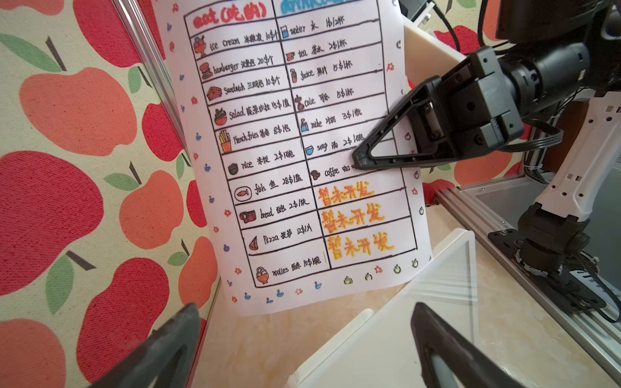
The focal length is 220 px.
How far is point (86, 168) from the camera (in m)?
0.349
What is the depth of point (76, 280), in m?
0.300
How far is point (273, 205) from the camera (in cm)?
18.3
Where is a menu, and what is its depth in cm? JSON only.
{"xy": [288, 73], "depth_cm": 17.2}
